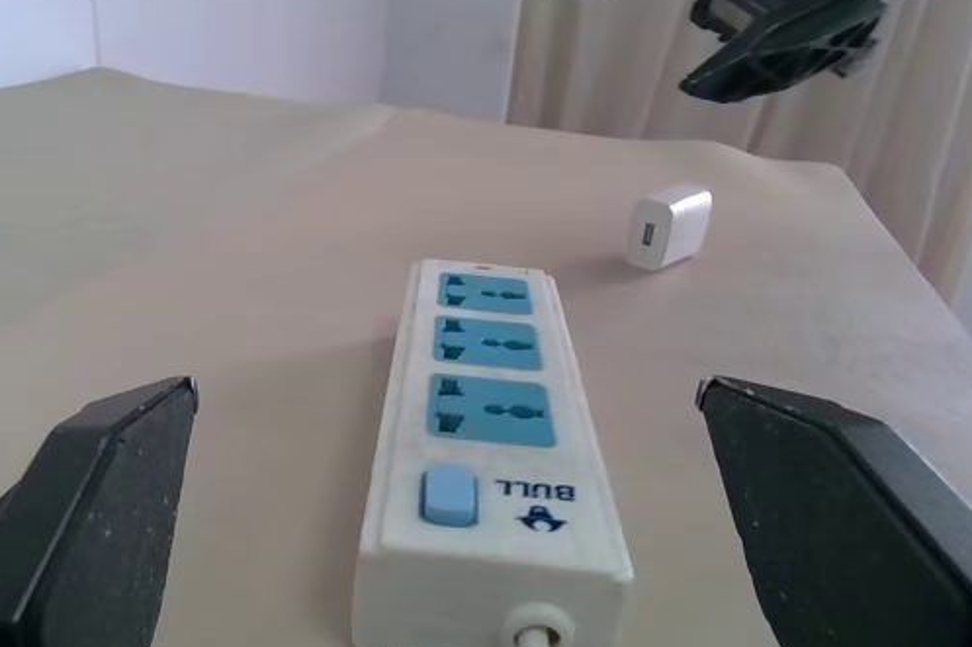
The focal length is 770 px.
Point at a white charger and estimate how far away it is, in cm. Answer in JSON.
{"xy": [665, 229], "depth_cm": 39.4}
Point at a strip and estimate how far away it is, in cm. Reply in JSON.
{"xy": [489, 446], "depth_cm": 18.9}
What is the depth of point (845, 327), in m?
0.361
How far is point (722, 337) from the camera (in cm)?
34.4
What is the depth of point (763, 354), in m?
0.332
